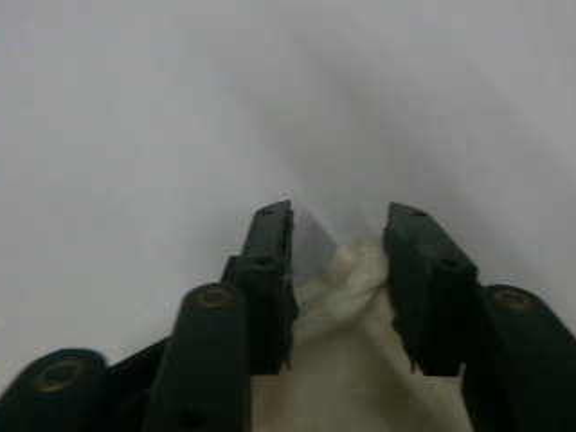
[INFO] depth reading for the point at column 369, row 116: 12 cm
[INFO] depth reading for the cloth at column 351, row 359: 9 cm
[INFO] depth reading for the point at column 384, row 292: 9 cm
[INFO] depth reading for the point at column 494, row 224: 11 cm
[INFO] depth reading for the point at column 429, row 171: 12 cm
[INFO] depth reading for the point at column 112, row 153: 12 cm
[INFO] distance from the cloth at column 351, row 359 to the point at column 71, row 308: 7 cm
